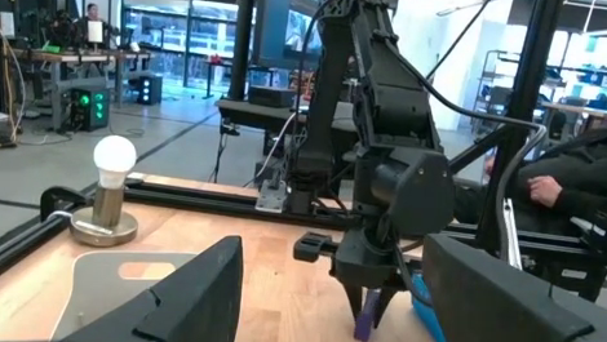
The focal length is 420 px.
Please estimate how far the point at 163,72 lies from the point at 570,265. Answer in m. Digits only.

5.79

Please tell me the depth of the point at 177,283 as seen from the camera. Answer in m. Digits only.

0.08

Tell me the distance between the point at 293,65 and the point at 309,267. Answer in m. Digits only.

0.83

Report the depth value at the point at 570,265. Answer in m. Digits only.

0.80

